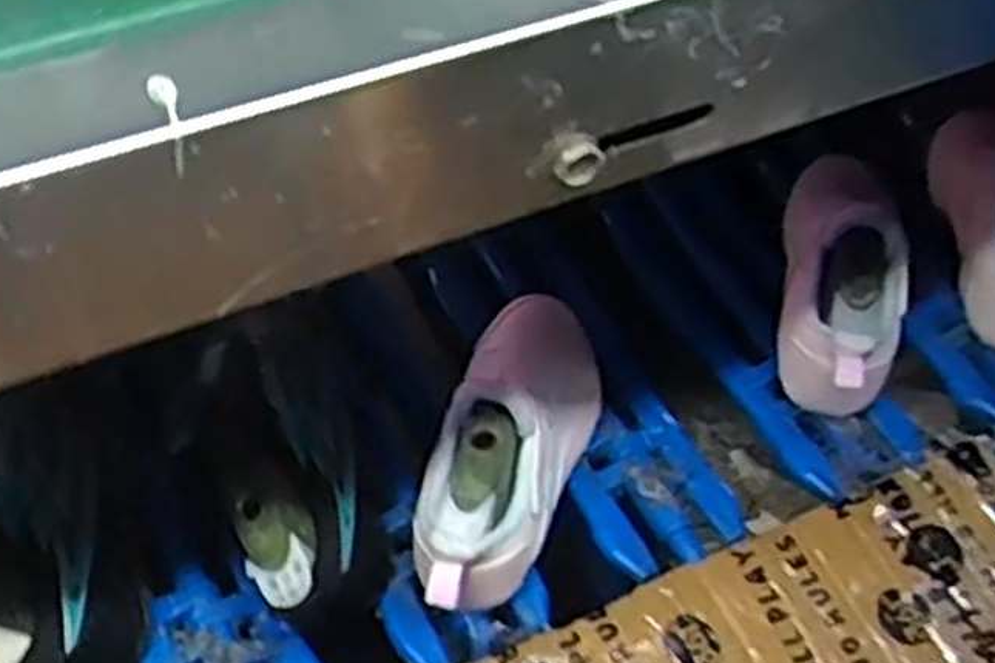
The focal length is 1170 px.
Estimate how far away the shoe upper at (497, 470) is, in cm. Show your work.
Opposite edges: (570, 309), (437, 609)
True size ≈ 19.1 cm
Size in pixels = √((570 − 437)² + (609 − 309)²) = 328 px
Depth = focal length × true size / size in pixels = 1170 × 19.1 / 328 = 68.1 cm
